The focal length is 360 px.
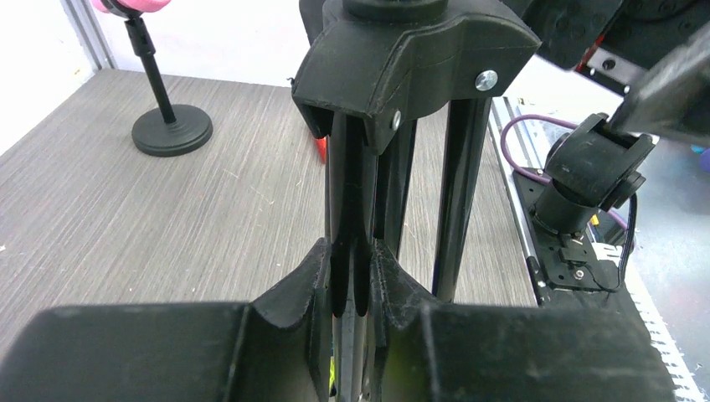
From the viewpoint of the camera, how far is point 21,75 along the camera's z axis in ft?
1.752

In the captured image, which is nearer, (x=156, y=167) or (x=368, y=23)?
(x=368, y=23)

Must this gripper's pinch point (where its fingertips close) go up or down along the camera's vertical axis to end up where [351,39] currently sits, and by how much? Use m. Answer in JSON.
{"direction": "up", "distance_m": 0.052}

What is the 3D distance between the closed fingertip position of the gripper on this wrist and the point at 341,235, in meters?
0.045

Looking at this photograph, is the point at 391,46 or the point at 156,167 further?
the point at 156,167

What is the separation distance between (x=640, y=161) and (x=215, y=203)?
18.59 inches

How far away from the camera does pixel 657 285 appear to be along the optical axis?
418 mm

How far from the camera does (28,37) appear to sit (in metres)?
0.541

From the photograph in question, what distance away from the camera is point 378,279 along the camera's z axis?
0.322 ft

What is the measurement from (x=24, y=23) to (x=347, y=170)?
0.708 meters

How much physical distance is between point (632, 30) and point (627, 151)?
22.0 cm

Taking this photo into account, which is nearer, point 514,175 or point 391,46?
point 391,46

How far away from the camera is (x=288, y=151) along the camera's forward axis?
1.761 feet

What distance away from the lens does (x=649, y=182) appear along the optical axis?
0.543 meters

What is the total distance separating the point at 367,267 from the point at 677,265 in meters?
0.513

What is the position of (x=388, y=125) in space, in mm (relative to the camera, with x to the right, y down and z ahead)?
(7, -17, 79)

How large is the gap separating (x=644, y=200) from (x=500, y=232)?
242mm

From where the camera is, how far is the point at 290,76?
66.8cm

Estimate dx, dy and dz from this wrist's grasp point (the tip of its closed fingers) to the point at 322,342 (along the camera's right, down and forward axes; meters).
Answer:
(-0.005, 0.016, -0.060)

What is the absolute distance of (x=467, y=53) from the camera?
0.280 feet

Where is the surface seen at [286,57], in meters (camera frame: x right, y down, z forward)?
(-0.120, -0.259, 0.640)

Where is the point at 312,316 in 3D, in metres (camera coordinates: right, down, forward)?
(-0.008, 0.023, 0.073)

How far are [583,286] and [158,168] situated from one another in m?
0.551

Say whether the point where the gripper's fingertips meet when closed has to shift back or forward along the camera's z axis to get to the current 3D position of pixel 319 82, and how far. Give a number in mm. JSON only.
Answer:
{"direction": "back", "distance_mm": 77}

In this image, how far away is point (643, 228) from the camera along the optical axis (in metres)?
0.478

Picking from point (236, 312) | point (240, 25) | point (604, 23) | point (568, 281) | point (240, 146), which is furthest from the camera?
point (240, 25)

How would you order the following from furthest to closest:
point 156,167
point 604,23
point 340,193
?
point 156,167 → point 604,23 → point 340,193
